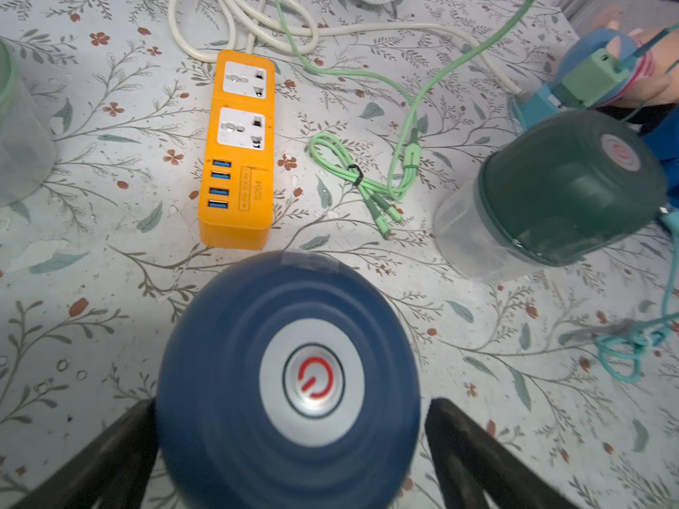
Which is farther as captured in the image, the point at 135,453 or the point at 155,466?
the point at 155,466

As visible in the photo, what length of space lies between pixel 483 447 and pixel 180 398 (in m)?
0.08

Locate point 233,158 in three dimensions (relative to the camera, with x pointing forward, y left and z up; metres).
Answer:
(0.187, 0.074, 0.062)

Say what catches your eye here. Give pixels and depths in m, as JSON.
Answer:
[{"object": "navy grinder", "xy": [287, 374], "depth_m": 0.077}, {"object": "orange power strip", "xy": [239, 145], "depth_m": 0.193}, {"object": "dark green grinder", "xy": [566, 194], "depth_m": 0.186}]

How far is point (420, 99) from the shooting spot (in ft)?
1.09

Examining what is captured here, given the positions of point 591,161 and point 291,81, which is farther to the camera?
point 291,81

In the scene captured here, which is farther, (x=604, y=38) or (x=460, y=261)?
(x=604, y=38)

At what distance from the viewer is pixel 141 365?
0.495ft

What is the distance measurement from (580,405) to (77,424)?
13.76 inches

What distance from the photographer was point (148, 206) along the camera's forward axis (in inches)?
7.29

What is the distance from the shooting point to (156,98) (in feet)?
0.72

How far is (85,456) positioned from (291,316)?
0.187ft

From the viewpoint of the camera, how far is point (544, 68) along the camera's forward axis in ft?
1.55

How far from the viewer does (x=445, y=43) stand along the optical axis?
40.9 centimetres

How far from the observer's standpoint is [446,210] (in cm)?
25.1

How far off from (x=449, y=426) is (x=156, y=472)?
0.15m

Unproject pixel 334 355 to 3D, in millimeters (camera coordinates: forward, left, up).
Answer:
(83, 2, -27)

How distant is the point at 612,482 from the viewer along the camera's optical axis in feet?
0.79
